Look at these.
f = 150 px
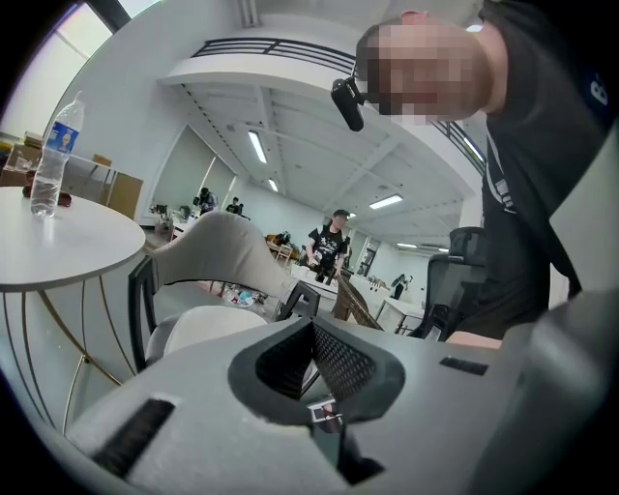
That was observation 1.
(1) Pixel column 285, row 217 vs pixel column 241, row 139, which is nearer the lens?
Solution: Pixel column 241, row 139.
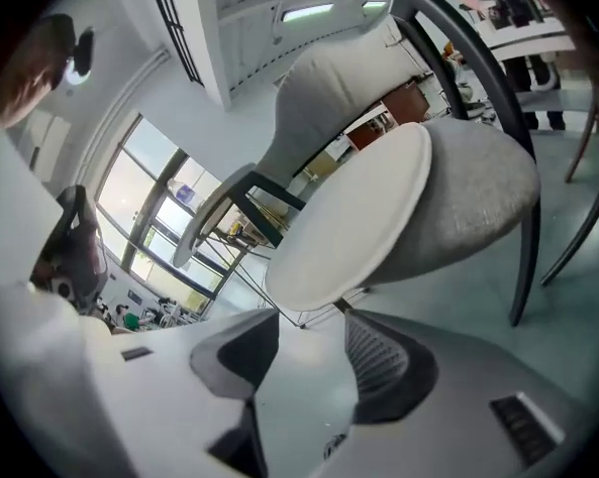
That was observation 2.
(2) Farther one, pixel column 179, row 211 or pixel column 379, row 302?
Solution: Pixel column 179, row 211.
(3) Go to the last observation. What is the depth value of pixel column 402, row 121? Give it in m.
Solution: Around 0.81 m.
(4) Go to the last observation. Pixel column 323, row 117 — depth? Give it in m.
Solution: Around 0.36 m.
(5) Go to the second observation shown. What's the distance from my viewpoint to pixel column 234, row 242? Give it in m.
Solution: Around 3.55 m.
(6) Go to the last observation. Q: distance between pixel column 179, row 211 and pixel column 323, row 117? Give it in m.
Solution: Around 3.93 m.
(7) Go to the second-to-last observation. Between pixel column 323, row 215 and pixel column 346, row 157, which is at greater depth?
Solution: Pixel column 323, row 215.
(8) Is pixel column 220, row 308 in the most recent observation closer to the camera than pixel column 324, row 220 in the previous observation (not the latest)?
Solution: Yes.
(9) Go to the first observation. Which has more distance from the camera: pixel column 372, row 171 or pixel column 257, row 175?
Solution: Pixel column 257, row 175.
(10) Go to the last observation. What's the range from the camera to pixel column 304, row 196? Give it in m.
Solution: Around 2.85 m.
